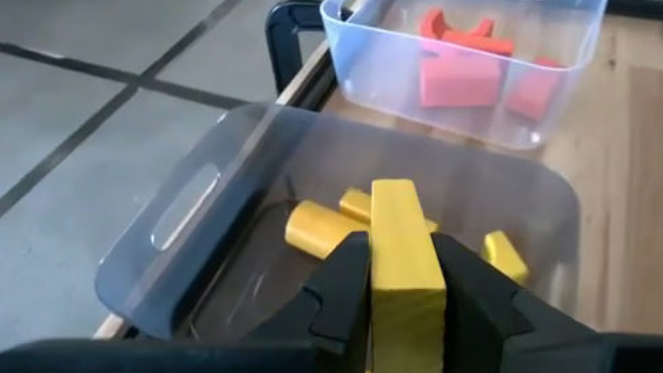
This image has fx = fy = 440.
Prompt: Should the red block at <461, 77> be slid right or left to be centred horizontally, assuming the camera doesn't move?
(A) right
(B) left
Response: (B)

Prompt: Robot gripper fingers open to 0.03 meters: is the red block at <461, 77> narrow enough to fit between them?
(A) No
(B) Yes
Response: (A)

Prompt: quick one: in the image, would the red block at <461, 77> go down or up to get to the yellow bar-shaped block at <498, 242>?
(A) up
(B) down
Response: (B)

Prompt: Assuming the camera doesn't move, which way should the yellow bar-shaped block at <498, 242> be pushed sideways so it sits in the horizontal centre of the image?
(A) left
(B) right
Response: (A)

